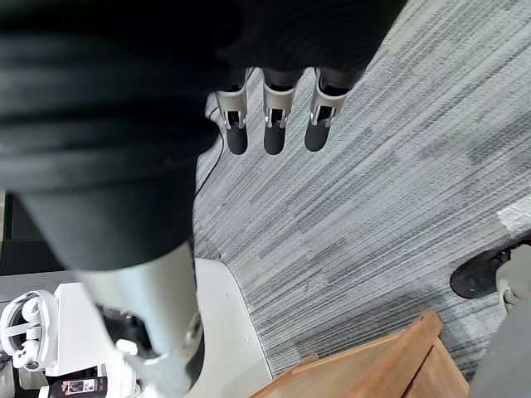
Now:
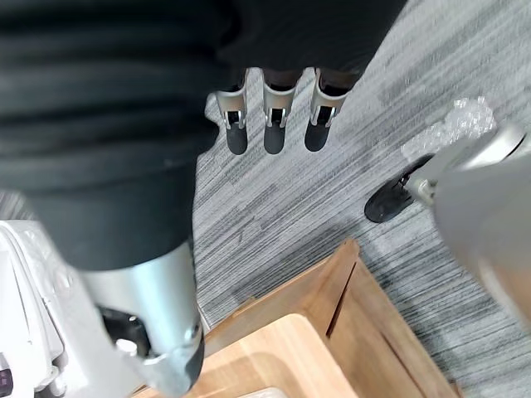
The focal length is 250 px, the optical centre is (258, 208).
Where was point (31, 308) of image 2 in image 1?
hidden
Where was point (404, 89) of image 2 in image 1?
[501, 149]
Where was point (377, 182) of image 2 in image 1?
[467, 249]
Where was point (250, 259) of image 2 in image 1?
[315, 311]
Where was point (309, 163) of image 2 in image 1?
[384, 220]
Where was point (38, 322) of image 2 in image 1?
hidden
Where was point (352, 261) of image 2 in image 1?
[428, 342]
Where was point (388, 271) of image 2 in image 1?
[479, 359]
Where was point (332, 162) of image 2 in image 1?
[410, 222]
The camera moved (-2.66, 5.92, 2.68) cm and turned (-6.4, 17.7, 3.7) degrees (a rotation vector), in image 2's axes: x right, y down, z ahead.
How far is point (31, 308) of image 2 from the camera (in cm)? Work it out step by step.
Same point in image 1: hidden, so can't triangulate
Depth ≈ 58.6 cm
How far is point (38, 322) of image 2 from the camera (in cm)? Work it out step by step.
Same point in image 1: hidden, so can't triangulate
Depth ≈ 58.1 cm
